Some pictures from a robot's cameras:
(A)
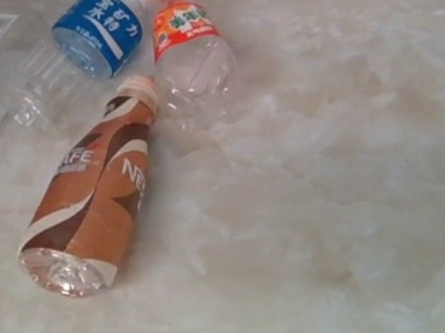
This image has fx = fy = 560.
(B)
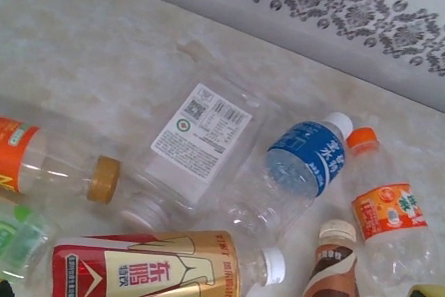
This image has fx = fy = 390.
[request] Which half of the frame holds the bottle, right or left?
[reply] right
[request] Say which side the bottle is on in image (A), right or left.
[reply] left
